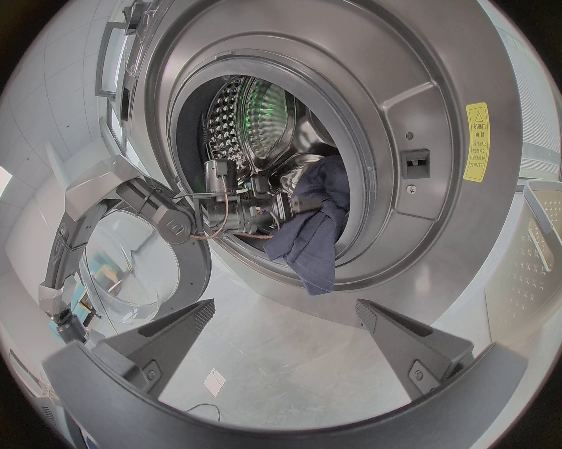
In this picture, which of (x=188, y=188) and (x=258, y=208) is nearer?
(x=258, y=208)

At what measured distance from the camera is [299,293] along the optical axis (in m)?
0.35

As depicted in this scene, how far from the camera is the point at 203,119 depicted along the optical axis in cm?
21.3

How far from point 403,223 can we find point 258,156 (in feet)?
1.67

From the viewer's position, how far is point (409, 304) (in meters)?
0.18

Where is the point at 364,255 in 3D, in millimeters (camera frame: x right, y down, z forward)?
(99, 39, 166)

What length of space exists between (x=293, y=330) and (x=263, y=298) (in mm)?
198

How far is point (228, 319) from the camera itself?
0.58 m

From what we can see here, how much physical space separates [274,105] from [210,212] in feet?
1.19

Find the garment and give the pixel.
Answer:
[315, 234]

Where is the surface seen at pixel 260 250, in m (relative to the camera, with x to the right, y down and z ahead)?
(-0.045, 0.057, 0.315)

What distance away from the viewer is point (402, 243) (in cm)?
12.8

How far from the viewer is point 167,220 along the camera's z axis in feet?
0.57

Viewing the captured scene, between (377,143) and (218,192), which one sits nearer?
(377,143)

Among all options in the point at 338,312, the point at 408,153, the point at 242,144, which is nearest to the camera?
the point at 408,153

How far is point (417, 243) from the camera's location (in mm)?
118

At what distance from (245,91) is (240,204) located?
0.39 meters

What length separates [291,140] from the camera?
394 mm
